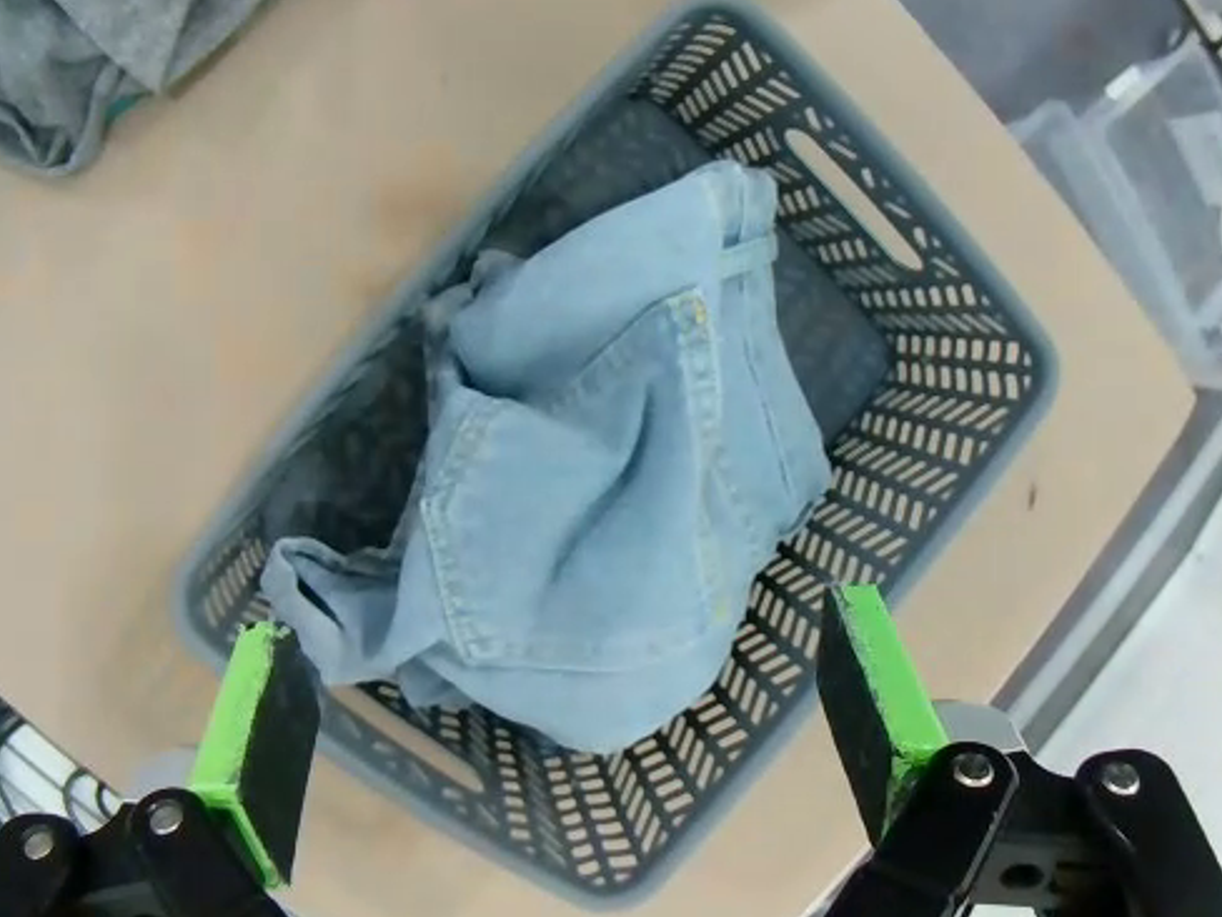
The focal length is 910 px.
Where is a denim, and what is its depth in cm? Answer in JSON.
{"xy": [622, 462], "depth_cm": 30.5}
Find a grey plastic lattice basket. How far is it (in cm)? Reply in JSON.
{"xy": [922, 367], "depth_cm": 44.5}
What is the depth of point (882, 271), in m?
0.409
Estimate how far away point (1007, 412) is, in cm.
37.4
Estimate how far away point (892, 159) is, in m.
0.331
